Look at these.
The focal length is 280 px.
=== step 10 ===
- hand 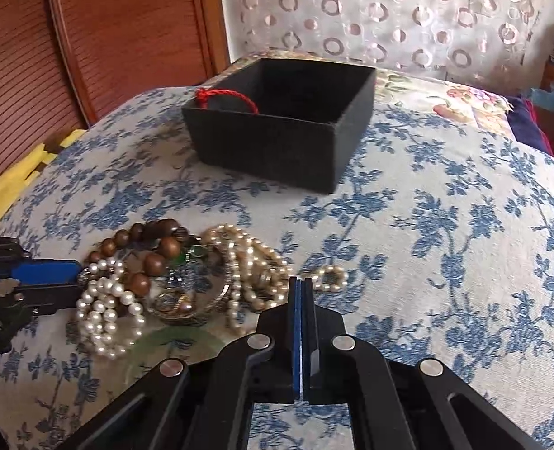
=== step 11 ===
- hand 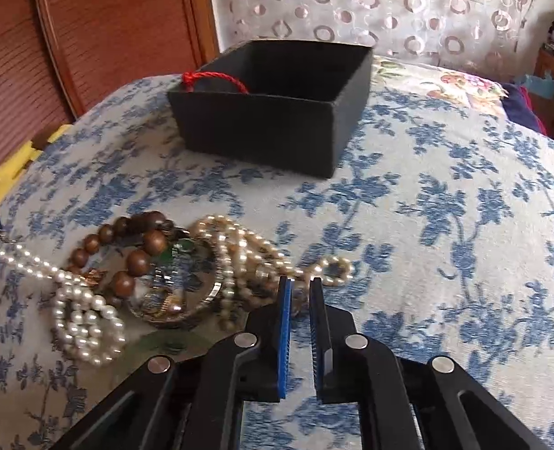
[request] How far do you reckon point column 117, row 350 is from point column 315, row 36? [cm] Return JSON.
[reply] {"value_cm": 217.3}
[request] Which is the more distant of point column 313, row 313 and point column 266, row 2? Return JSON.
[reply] {"value": "point column 266, row 2"}
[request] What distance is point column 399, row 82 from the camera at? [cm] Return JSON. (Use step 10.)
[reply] {"value_cm": 100.5}
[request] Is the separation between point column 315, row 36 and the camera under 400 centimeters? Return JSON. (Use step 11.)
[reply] {"value": true}
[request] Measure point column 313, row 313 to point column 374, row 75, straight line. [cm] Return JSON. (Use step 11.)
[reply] {"value_cm": 112.2}
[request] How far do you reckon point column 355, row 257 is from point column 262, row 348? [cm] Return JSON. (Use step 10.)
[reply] {"value_cm": 9.8}
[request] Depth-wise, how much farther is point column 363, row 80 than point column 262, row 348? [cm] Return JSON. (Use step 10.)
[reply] {"value_cm": 15.0}
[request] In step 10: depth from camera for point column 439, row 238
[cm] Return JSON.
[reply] {"value_cm": 15.8}
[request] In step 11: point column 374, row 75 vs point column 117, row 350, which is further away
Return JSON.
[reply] {"value": "point column 374, row 75"}
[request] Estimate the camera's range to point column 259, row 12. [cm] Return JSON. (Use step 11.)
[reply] {"value_cm": 167.3}
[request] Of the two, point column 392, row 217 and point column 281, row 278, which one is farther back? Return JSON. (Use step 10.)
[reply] {"value": "point column 392, row 217"}
